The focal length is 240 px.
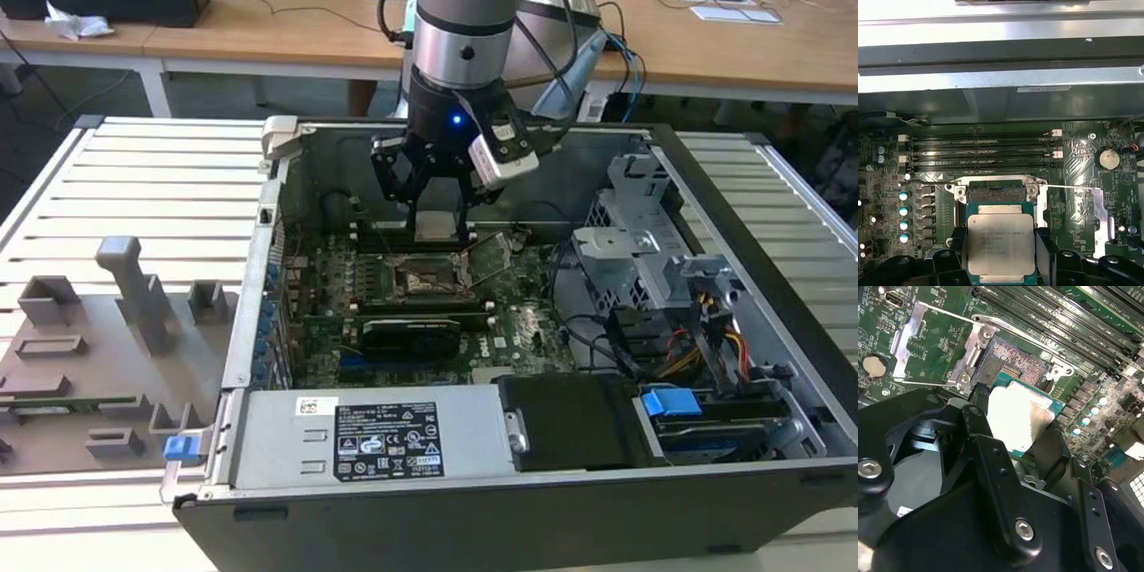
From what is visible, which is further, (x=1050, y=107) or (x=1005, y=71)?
(x=1050, y=107)

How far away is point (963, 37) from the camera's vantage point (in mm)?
273

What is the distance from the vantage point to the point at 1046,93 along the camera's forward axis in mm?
149

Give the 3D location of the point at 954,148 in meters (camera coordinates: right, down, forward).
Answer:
(-0.047, 0.006, 0.237)

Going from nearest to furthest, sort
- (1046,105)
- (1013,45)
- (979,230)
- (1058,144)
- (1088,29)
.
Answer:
(1013,45), (979,230), (1046,105), (1058,144), (1088,29)

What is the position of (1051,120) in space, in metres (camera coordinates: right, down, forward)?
(0.051, -0.023, 0.244)

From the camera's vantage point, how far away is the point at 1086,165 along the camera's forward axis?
0.24 m

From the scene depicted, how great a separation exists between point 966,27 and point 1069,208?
231 millimetres

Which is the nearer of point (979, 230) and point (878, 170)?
point (979, 230)

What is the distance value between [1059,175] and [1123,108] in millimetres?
85

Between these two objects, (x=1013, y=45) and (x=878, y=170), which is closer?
(x=1013, y=45)

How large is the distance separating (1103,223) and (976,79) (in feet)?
0.53

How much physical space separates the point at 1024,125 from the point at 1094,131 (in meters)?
0.07

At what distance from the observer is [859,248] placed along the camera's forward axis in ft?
0.74

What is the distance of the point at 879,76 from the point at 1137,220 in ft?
0.85

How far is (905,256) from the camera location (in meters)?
0.10

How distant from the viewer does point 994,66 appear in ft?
0.31

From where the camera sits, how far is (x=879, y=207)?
23.0cm

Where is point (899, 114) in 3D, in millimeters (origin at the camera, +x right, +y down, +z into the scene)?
(-89, -25, 204)

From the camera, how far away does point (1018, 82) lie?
94 millimetres

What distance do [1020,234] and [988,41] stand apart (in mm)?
114

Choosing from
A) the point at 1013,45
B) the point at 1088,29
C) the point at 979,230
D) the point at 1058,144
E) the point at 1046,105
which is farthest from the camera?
the point at 1088,29

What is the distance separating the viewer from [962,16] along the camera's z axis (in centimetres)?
27.3
